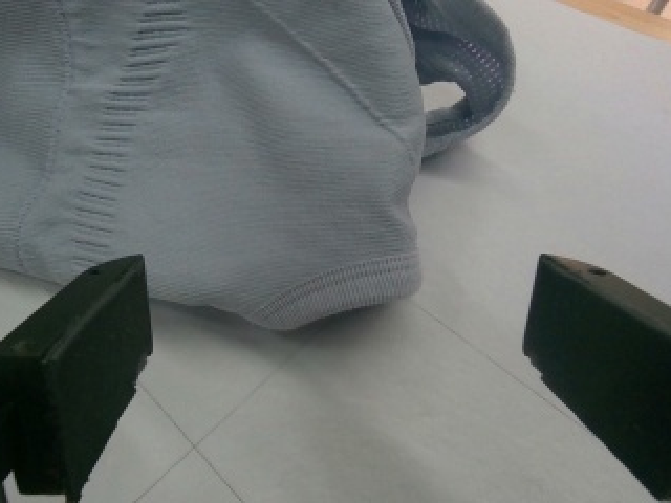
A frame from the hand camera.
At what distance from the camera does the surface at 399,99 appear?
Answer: 151 mm
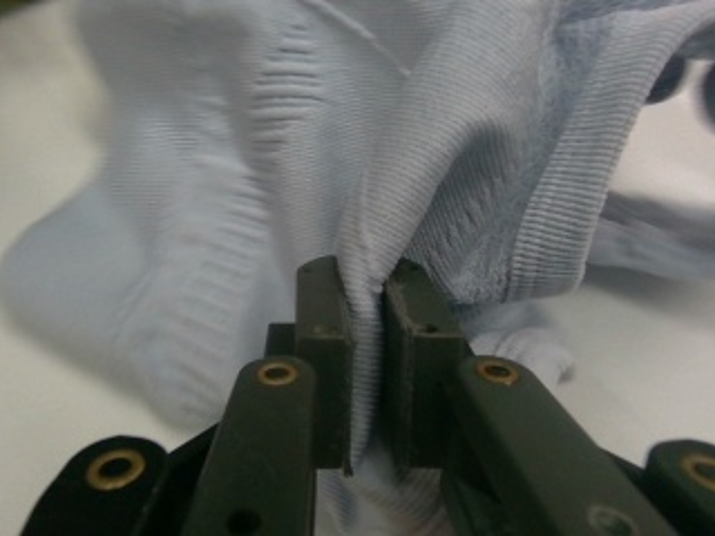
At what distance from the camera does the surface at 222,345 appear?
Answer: 125 mm
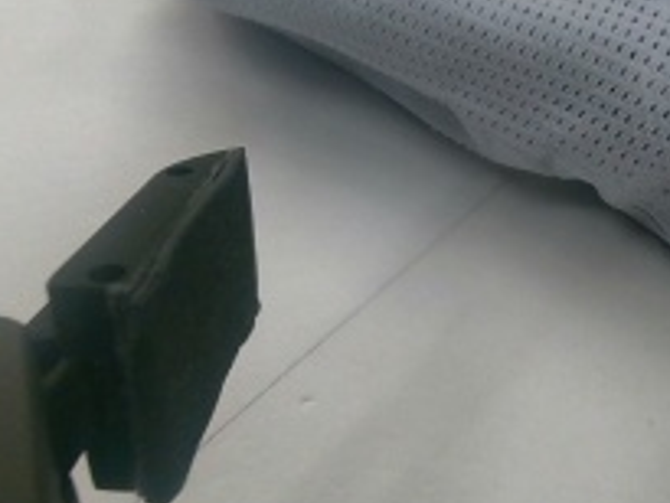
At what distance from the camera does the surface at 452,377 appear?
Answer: 173 mm
